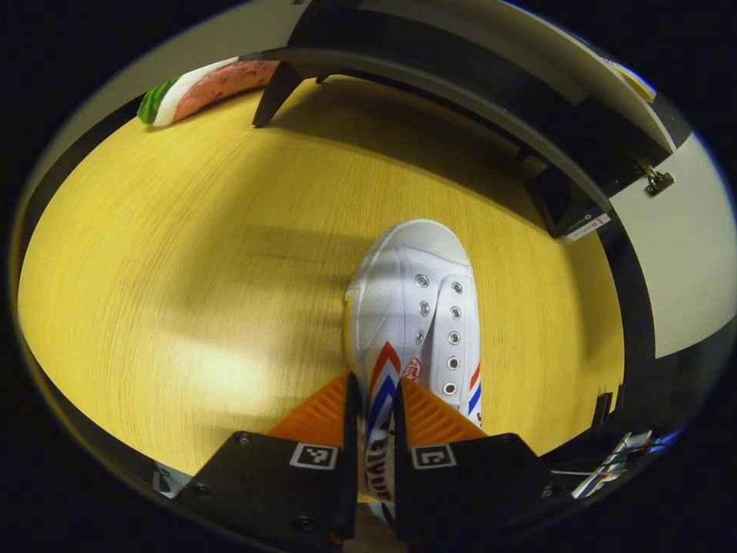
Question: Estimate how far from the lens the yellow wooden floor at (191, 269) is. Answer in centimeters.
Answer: 14.7cm.

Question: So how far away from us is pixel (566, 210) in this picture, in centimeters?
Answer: 25.8cm.

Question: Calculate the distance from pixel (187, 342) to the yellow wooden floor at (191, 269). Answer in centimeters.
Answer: 6.0cm.

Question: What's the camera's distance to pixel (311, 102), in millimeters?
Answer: 265mm.

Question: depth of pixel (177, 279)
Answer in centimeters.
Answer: 14.0cm.

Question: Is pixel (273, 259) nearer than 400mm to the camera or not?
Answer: Yes.

